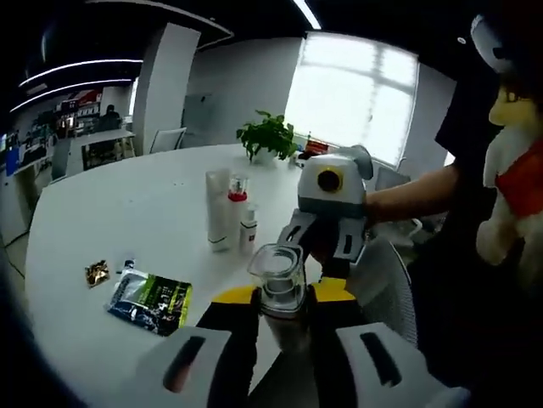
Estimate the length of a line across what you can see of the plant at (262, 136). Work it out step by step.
Physical size: about 35.5 cm
Edge pixels: (240, 142), (292, 129)
Apparent size = sqrt((292 - 240)^2 + (142 - 129)^2) = 54 px
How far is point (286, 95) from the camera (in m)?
2.351
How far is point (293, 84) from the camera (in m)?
2.254
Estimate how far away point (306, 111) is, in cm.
233.6
